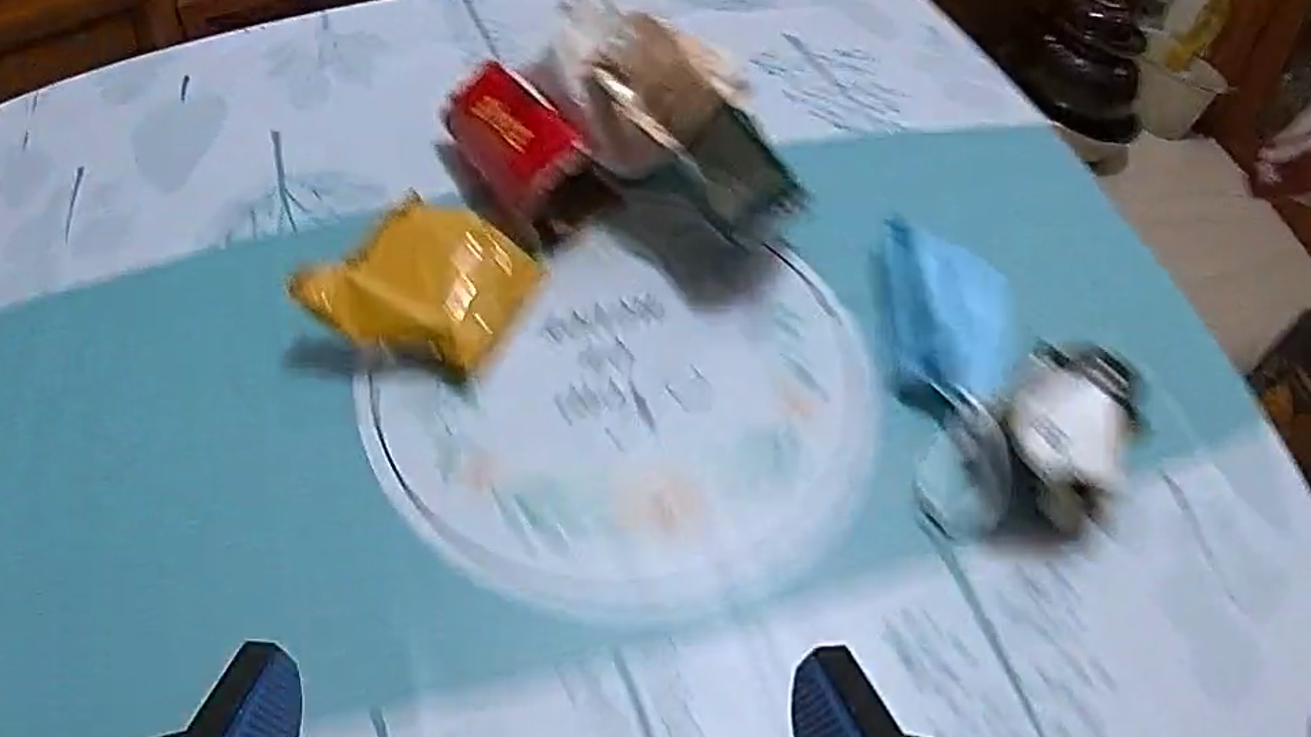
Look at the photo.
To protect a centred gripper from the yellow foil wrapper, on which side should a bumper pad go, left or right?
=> Left.
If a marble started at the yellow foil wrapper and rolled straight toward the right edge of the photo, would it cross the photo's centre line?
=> Yes.
